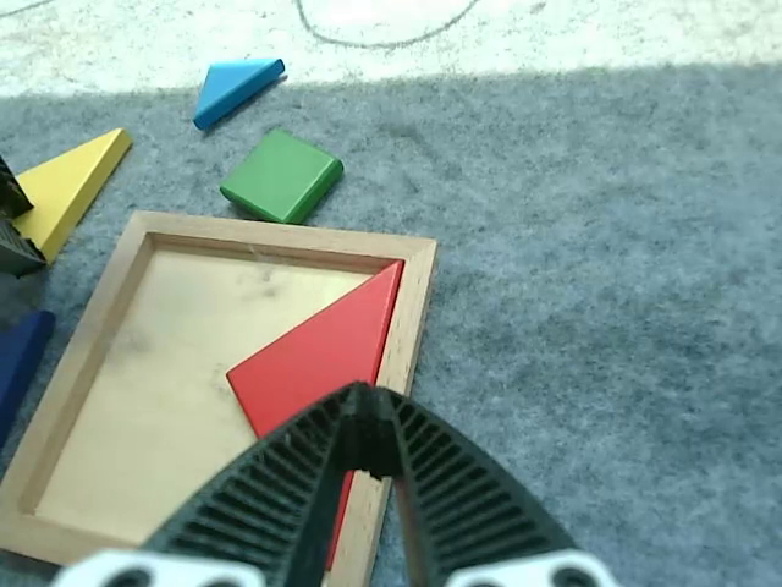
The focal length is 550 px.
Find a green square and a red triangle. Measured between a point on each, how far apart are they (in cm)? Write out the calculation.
Green square: at (285, 175), depth ≈ 21.1 cm
Red triangle: at (324, 355), depth ≈ 17.3 cm
Difference across the image ≈ 6.8 cm
Depth difference = 21.1 - 17.3 = 3.8 cm
Distance = √(difference across the image² + depth difference²) = √(6.8² + 3.8²) = 7.8 cm
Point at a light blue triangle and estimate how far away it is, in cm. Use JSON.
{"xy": [238, 89], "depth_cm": 23.8}
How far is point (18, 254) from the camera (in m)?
0.20
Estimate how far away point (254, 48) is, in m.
0.26
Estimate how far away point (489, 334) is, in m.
0.18
